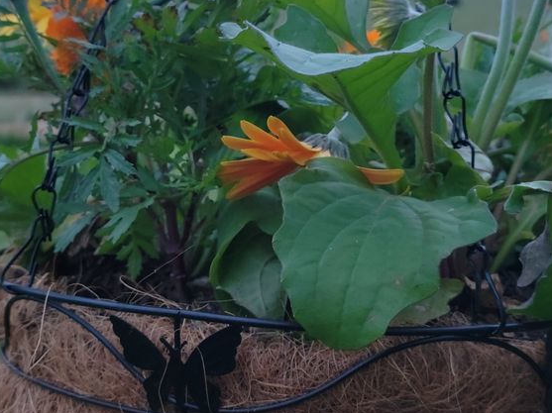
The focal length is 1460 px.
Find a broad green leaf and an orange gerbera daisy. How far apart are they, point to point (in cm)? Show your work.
Broad green leaf: pixel (346, 76), depth ≈ 72.9 cm
Orange gerbera daisy: pixel (277, 158), depth ≈ 73.7 cm
Gap across the image ≈ 5.4 cm
Depth gap = 73.7 - 72.9 = 0.8 cm
Straight-line distance = √(gap across the image² + depth gap²) = √(5.4² + 0.8²) = 5.5 cm
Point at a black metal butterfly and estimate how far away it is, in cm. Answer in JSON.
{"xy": [178, 370], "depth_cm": 73.0}
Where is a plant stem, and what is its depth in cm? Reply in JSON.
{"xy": [535, 9], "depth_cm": 85.0}
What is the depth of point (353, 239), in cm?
70.1
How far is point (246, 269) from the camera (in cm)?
77.4
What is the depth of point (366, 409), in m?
0.728
